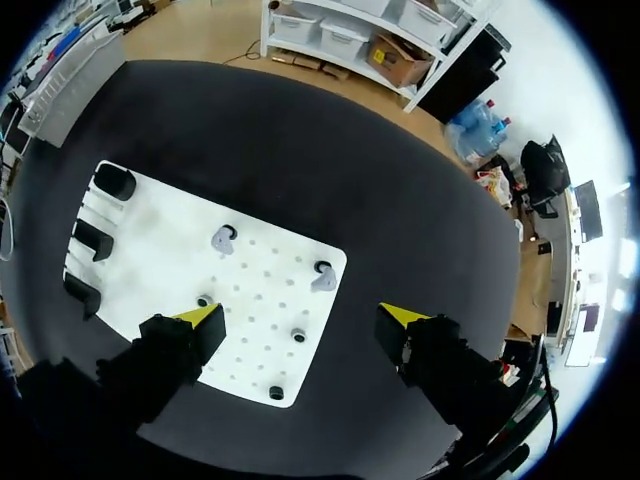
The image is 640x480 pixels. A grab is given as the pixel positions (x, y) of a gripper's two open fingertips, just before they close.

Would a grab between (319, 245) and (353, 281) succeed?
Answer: No

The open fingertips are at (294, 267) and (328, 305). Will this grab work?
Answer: Yes

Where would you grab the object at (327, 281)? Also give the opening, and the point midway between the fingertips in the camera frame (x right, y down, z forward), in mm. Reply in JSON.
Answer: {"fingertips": [[285, 286], [347, 275]], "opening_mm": 50, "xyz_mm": [8, 37, 162]}

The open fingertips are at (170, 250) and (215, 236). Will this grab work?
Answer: No

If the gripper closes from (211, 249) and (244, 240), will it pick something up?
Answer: Yes

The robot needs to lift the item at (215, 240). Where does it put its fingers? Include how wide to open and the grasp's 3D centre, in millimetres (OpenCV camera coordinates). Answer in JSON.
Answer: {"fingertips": [[206, 250], [249, 240]], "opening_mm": 36, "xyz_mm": [-61, 9, 155]}

